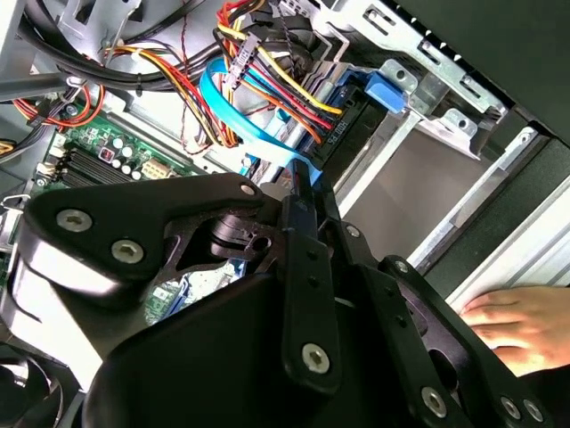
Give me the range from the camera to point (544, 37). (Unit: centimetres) 12.7
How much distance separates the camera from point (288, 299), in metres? 0.075
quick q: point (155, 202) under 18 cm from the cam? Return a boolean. true
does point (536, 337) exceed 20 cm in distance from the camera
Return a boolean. true
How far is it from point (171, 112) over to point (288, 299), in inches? 10.2
